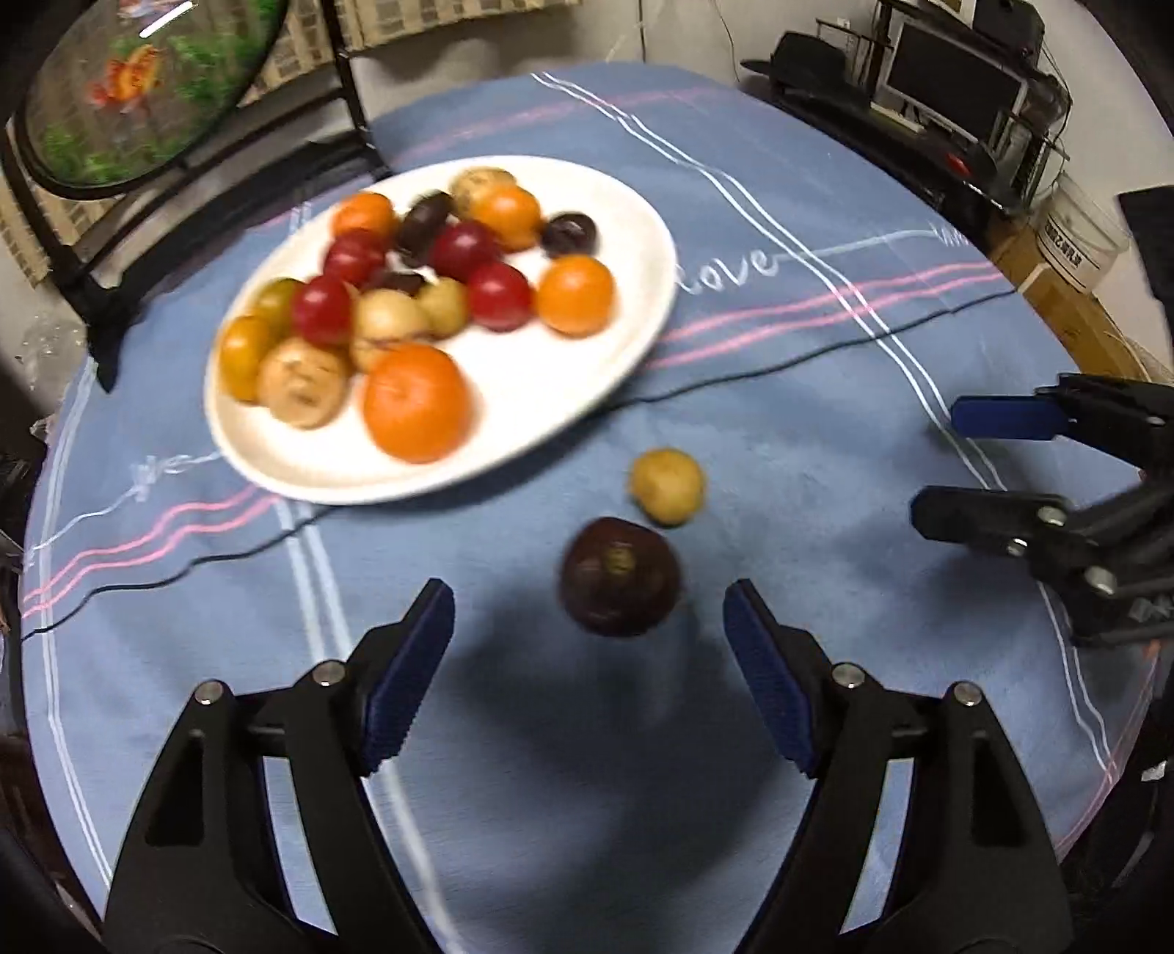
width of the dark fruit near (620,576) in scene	4.0 cm
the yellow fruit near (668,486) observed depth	15.4 cm
